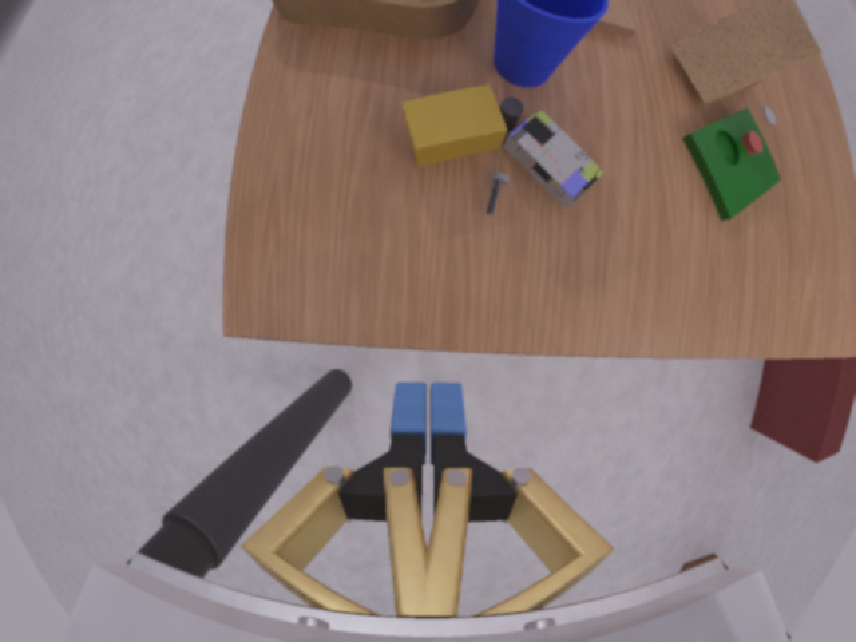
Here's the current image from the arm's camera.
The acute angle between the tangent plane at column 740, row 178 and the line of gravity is 90 degrees.
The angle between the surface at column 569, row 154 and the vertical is 90 degrees.
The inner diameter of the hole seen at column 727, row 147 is 4 centimeters.
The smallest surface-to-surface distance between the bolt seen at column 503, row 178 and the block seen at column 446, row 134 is 2 centimeters.
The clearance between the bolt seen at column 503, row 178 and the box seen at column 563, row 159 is 2 centimeters.
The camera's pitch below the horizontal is 84 degrees.
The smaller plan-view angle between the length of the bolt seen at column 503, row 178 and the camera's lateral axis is 74 degrees.
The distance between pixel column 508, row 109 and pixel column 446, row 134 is 6 centimeters.
